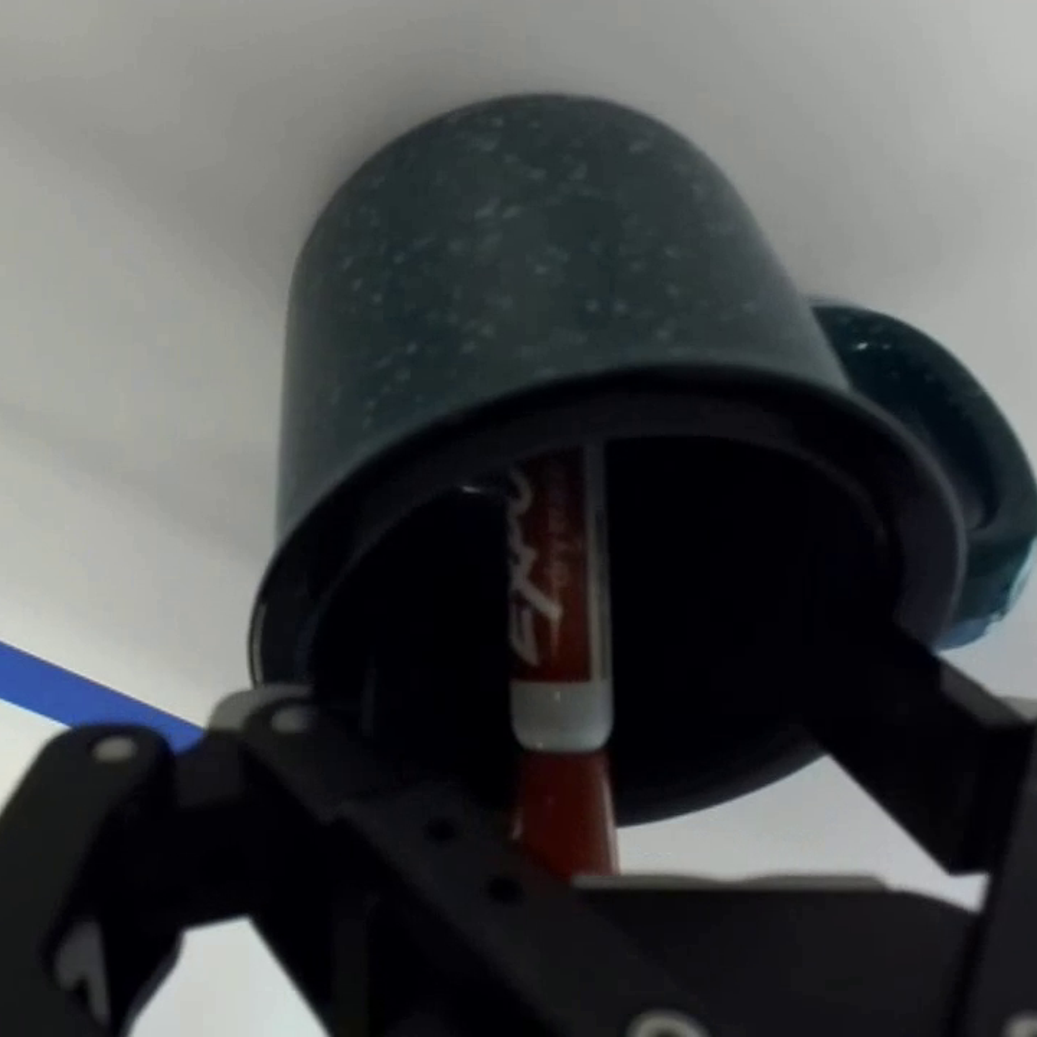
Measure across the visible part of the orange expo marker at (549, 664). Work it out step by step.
Physical span ≈ 1.4 cm
Opposite edges: (512, 666), (609, 663)
Span in pixels = sqrt((609 - 512)^2 + (666 - 663)^2) = 97 px
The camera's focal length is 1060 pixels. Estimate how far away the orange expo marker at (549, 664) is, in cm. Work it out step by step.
Distance from the camera = focal length * physical span / span in pixels = 1060 * 1.4 / 97 = 15.3 cm
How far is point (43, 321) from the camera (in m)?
0.21
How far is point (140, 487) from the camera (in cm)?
24.7
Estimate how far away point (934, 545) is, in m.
0.14
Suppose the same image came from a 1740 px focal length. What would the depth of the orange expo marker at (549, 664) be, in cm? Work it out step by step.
Distance from the camera = focal length * physical span / span in pixels = 1740 * 1.4 / 97 = 25.1 cm
